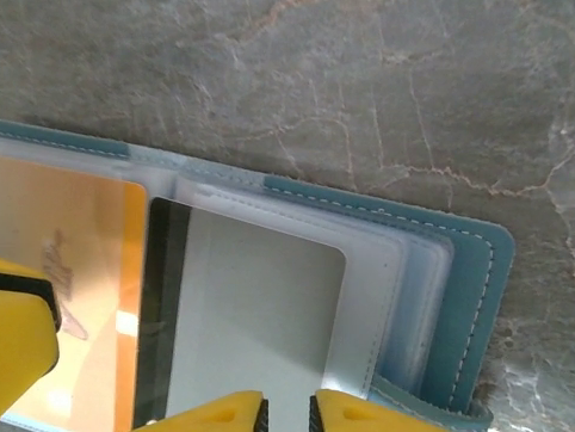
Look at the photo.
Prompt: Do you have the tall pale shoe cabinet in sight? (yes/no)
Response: No

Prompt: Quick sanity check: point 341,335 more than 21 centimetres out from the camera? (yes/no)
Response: No

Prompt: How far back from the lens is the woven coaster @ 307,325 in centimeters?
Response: Can't see any woven coaster

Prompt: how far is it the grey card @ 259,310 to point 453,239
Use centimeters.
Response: 4.9

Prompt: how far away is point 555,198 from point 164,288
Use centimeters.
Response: 9.6

